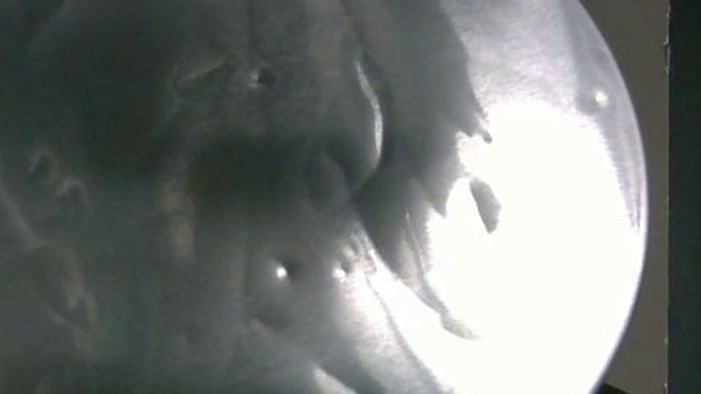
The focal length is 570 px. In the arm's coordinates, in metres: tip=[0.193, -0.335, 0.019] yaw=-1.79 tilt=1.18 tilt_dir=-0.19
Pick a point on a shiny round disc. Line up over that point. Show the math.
Shiny round disc: at (263, 218)
Spot straight below the gripper: (279, 322)
Offset right in the image ≈ 0.004 m
Offset up in the image ≈ -0.006 m, ignoring height (the point only appears above the landing spot because of the viewpoint)
Image right, in the arm's axes = (cos(yaw), sin(yaw)) = (cos(-1.79), sin(-1.79)) = (-0.217, -0.976)
Image up, in the arm's axes = (-sin(yaw), cos(yaw)) = (0.976, -0.217)
Move = offset right * image right + offset up * image up = 0.004 * (-0.217, -0.976) + (-0.006) * (0.976, -0.217) = (-0.007, -0.003) m
New position = tip + move = (0.193, -0.335) + (-0.007, -0.003) = (0.186, -0.338) m
Distance to move = sqrt((-0.007)^2 + (-0.003)^2) = 0.008 m
Lined up before the move (within 0.02 m)? 0.008 < 0.02, so yes
